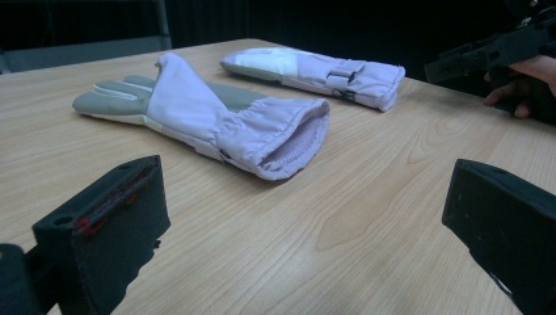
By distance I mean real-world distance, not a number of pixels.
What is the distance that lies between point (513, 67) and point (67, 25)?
3.189 feet

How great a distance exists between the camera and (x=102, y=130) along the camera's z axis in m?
0.264

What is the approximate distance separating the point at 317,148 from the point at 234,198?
0.289 ft

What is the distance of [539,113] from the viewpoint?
0.319 m

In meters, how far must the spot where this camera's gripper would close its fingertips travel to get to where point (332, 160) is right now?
0.132

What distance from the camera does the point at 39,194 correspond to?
18.6 cm

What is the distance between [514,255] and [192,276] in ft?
0.425

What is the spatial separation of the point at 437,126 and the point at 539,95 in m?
0.124

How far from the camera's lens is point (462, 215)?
0.268 feet

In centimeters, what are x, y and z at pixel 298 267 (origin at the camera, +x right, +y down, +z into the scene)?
(1.1, 5.8, 14.9)

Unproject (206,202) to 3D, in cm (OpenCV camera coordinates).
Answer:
(-4.7, 3.0, 18.8)

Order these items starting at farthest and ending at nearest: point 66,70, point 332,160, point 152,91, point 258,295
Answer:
point 66,70 → point 152,91 → point 332,160 → point 258,295

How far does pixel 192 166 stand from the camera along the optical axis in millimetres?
223

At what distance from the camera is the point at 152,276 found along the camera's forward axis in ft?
0.462

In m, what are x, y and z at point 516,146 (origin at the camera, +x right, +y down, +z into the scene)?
(0.231, -0.010, 0.272)

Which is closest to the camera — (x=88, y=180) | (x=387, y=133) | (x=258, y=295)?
(x=258, y=295)

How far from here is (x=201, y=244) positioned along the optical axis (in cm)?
15.9

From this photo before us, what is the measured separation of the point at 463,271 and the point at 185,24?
3.118ft

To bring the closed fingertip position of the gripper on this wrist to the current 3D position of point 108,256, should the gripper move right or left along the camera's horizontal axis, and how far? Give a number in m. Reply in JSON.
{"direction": "left", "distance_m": 0.048}

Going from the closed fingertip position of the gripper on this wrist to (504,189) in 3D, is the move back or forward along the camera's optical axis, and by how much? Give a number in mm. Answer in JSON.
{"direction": "back", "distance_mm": 44}

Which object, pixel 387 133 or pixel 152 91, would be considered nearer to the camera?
pixel 152 91

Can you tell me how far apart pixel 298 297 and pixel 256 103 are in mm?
156

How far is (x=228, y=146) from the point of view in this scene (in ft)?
0.677

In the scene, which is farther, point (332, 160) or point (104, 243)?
point (332, 160)

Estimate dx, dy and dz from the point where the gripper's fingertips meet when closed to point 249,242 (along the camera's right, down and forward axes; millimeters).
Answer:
(-26, 42, 50)

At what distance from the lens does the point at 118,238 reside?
65 millimetres
